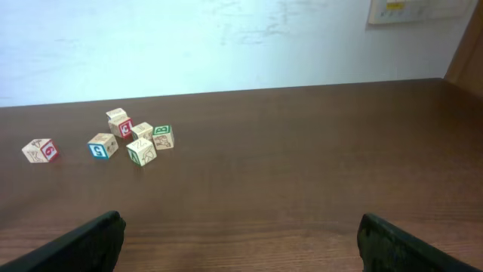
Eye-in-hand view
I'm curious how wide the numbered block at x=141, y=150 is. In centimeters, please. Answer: 4.1 cm
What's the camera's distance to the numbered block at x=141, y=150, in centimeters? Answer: 38.1 cm
